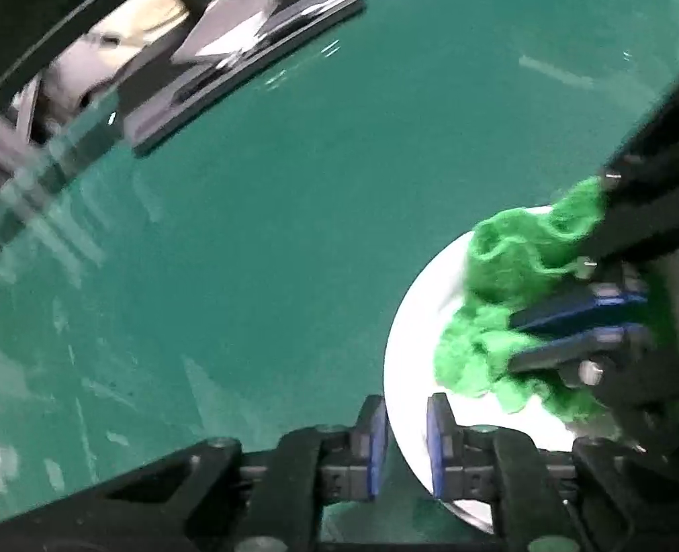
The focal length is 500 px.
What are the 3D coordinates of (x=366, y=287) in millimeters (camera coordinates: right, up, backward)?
(13, -5, -247)

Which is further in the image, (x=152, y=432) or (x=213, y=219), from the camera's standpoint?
(x=213, y=219)

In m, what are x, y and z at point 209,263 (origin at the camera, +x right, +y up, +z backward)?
(-0.078, 0.008, -0.296)

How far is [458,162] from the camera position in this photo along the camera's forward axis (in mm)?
263

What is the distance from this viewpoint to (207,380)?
25.6 cm

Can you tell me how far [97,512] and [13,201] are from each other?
20.59 inches

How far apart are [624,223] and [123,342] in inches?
10.99

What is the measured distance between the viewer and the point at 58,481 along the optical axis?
26.4cm

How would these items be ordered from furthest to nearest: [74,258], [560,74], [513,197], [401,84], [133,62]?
[133,62] → [74,258] → [401,84] → [560,74] → [513,197]

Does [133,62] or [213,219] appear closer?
[213,219]

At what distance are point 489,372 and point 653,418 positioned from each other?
6.4 centimetres

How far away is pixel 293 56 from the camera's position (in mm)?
375

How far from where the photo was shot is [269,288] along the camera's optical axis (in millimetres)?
269

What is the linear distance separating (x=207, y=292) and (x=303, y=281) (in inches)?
2.43

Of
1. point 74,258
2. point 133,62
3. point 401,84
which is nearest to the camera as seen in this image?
point 401,84

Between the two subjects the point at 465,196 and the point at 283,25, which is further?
the point at 283,25

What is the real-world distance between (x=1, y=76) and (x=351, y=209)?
30.3 cm

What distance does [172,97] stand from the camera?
1.266 ft

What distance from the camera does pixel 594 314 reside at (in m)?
0.14

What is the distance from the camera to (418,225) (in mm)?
253

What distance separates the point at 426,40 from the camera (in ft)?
1.08

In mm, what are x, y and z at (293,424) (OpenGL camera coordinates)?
(-22, -68, -226)

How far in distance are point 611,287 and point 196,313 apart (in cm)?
22.0
